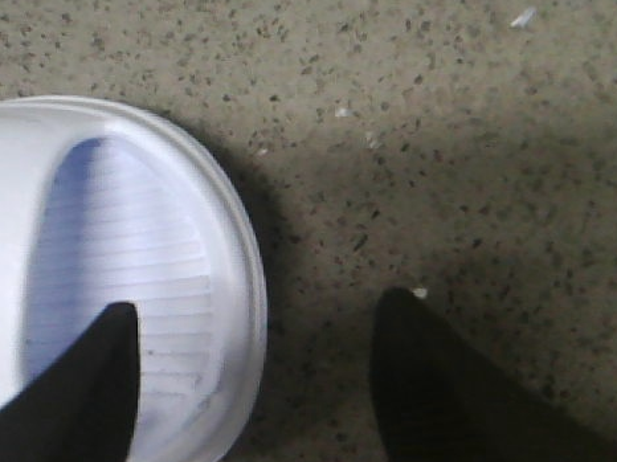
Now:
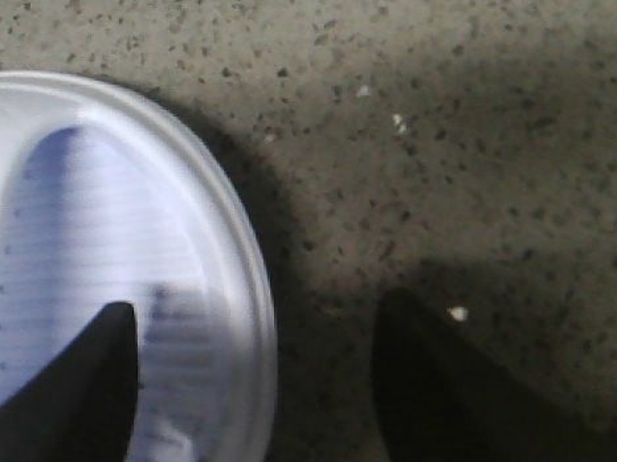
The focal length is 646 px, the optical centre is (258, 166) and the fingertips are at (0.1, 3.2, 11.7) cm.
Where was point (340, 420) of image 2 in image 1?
[319, 385]
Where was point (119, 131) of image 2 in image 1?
[140, 141]
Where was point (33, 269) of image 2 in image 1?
[57, 259]
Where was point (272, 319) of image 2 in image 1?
[264, 300]
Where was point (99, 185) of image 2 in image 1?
[120, 187]
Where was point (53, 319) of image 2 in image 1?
[74, 301]
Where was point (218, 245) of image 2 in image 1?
[223, 237]
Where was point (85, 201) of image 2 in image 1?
[106, 201]
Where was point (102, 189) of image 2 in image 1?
[122, 190]
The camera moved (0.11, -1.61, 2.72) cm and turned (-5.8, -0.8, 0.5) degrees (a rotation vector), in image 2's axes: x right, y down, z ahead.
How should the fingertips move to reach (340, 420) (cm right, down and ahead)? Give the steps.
In image 1: (319, 385)
Lens distortion: small
With the camera's turn undone = (319, 385) rotated by (5.8, 0.8, -0.5) degrees = (328, 314)
Shift in y = 314 - 420 = -106 px
Pixels from centre = 314 - 166 = 148 px
Depth = (focal length * move down - pixels from centre * move ahead) / shift = (646 * (-1.61) - 148 * 2.72) / (-106) = (-1040.06 - 402.56) / (-106) = -1442.62 / (-106) = 13.6 cm
Right of the camera = (x - centre x) * depth / focal length = (340 - 258) * 13.6 / 646 = 1.7 cm
Down from the camera = (y - centre y) * depth / focal length = (420 - 166) * 13.6 / 646 = 5.3 cm
From the fingertips = (right, down, depth) - fingertips = (1.7, 5.3, 13.6) - (0.1, 3.2, 11.7) = (1.6, 2.1, 1.9) cm
Would closing now pinch that exact spot? no
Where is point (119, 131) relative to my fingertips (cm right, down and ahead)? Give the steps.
In image 1: (140, 141)
Lens distortion: small
With the camera's turn undone = (140, 141) rotated by (5.8, 0.8, -0.5) degrees = (148, 76)
Shift in y = 76 - 131 = -55 px
Pixels from centre = 76 - 166 = -90 px
Depth = (focal length * move down - pixels from centre * move ahead) / shift = (646 * (-1.61) - (-90) * 2.72) / (-55) = (-1040.06 - (-244.8)) / (-55) = -795.26 / (-55) = 14.5 cm
Right of the camera = (x - centre x) * depth / focal length = (119 - 258) * 14.5 / 646 = -3.1 cm
Down from the camera = (y - centre y) * depth / focal length = (131 - 166) * 14.5 / 646 = -0.8 cm
From the fingertips = (right, down, depth) - fingertips = (-3.1, -0.8, 14.5) - (0.1, 3.2, 11.7) = (-3.2, -4.0, 2.8) cm
Would closing now pinch that exact spot? no
